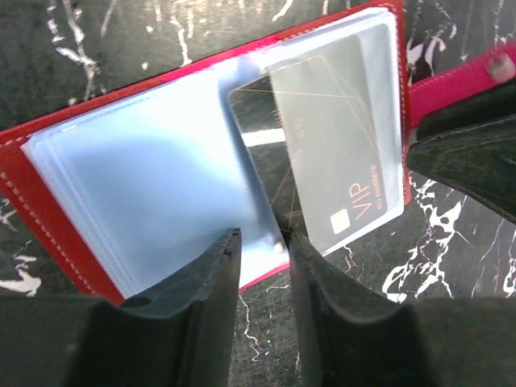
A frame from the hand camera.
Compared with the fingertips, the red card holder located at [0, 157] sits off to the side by 7.9 cm to the left.
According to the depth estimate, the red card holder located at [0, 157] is 10.4 cm from the camera.
